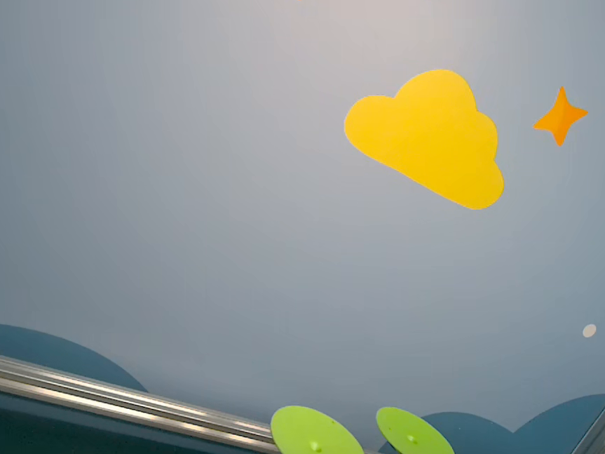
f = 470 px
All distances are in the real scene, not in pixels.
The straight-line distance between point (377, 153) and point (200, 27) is 25.0 centimetres.
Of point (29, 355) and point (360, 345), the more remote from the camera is point (360, 345).
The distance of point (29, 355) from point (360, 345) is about 46.2 centimetres.
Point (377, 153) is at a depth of 63.3 centimetres.
